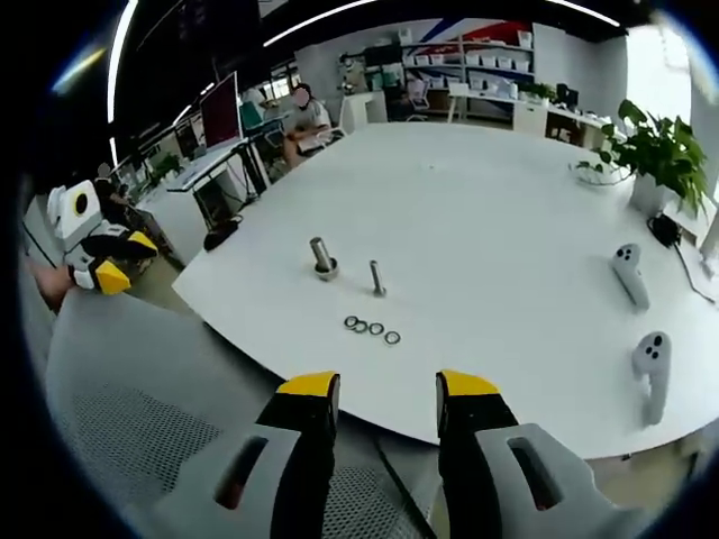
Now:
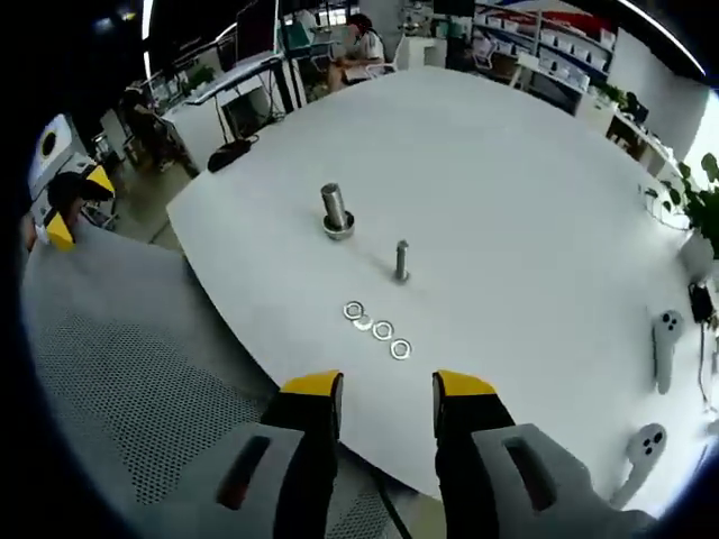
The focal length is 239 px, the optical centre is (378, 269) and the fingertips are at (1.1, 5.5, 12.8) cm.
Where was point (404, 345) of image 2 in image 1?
[394, 335]
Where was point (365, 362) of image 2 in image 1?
[365, 353]
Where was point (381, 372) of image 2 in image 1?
[379, 357]
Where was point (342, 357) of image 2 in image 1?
[348, 355]
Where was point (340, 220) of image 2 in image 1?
[327, 264]
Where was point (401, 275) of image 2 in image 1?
[380, 290]
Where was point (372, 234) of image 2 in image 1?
[353, 269]
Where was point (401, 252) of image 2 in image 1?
[375, 269]
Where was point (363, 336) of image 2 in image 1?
[361, 336]
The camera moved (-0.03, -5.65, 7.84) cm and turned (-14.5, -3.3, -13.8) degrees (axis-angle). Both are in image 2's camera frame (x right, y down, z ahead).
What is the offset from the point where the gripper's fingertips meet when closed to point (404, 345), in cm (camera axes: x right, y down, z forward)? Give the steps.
Same point in image 1: (394, 335)
Lens distortion: small
Without the rotation = (394, 335) rotated by (14.5, 3.3, 13.8) degrees = (398, 277)
Shift in y = 277 − 345 = -68 px
Pixels from centre = 277 − 269 = 8 px
Depth = (focal length × move down − pixels from centre × move ahead) ÷ shift = (239 × (-5.65) − 8 × 7.84) ÷ (-68) = (-1350.35 − 62.72) ÷ (-68) = -1413.07 ÷ (-68) = 20.8 cm
Right of the camera ≈ 2.4 cm
Down from the camera ≈ 6.9 cm
Offset = (right, down, depth) − fingertips = (2.4, 6.9, 20.8) − (1.1, 5.5, 12.8) = (1.3, 1.4, 8.0) cm
Is that point where the fingertips would close? no
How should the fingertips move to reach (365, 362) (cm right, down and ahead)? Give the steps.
Same point in image 1: (365, 353)
Lens distortion: small
Without the rotation = (365, 353) rotated by (14.5, 3.3, 13.8) degrees = (367, 286)
Shift in y = 286 − 362 = -76 px
Pixels from centre = 286 − 269 = 17 px
Depth = (focal length × move down − pixels from centre × move ahead) ÷ shift = (239 × (-5.65) − 17 × 7.84) ÷ (-76) = (-1350.35 − 133.28) ÷ (-76) = -1483.63 ÷ (-76) = 19.5 cm
Right of the camera ≈ -1.1 cm
Down from the camera ≈ 8.0 cm
Offset = (right, down, depth) − fingertips = (-1.1, 8.0, 19.5) − (1.1, 5.5, 12.8) = (-2.2, 2.5, 6.7) cm
Is that point where the fingertips would close? no
